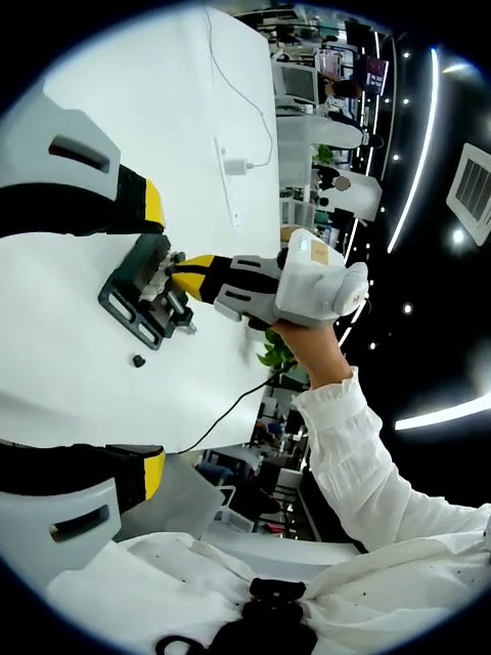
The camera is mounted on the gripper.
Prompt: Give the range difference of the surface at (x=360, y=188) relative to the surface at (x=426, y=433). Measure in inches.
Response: About 97.0 inches.

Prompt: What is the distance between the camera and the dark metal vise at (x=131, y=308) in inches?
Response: About 9.9 inches.

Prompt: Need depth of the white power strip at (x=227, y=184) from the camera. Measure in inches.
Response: About 16.7 inches.

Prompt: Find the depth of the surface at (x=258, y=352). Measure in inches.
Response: About 51.5 inches.

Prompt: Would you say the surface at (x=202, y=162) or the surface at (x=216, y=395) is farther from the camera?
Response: The surface at (x=216, y=395).

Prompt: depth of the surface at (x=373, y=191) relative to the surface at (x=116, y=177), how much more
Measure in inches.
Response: About 164.9 inches.

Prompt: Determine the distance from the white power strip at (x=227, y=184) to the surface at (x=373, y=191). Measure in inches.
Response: About 244.7 inches.

